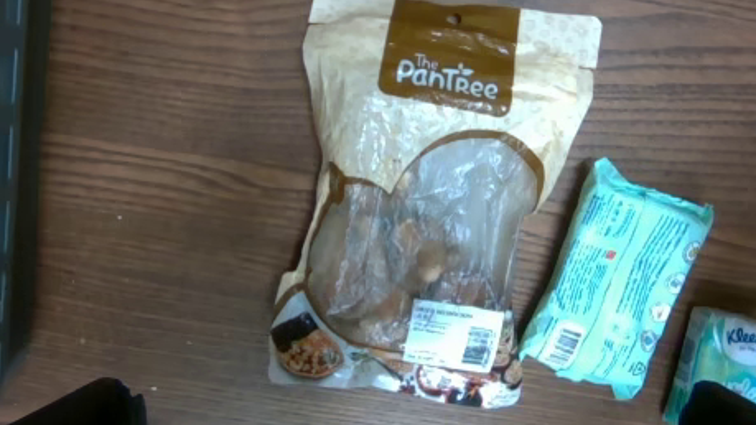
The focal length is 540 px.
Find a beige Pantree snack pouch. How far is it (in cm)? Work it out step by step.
Position in the image: (452, 86)
Edge pixels: (406, 391), (456, 7)
Size in the image = √((456 - 406)² + (391 - 7)²) = 387 px
True size ≈ 21.6 cm
Depth = focal length · true size / size in the image = 540 · 21.6 / 387 = 30.1 cm
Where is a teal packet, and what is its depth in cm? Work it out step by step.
Position in the image: (639, 229)
Edge pixels: (572, 380), (654, 189)
Size in the image = √((654 - 572)² + (380 - 189)²) = 208 px
True size ≈ 12.0 cm
Depth = focal length · true size / size in the image = 540 · 12.0 / 208 = 31.2 cm
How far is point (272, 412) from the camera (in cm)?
32.9
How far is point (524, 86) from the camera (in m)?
0.285
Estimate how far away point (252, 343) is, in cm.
32.3
